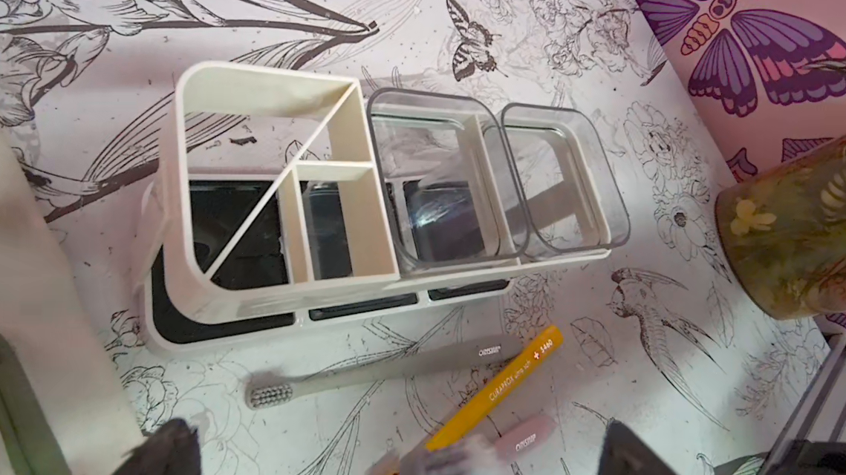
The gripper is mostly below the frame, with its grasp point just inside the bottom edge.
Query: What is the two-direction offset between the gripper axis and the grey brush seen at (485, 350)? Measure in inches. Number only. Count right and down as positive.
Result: [2.1, 6.1]
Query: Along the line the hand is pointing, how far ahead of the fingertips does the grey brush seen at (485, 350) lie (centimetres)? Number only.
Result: 17.3
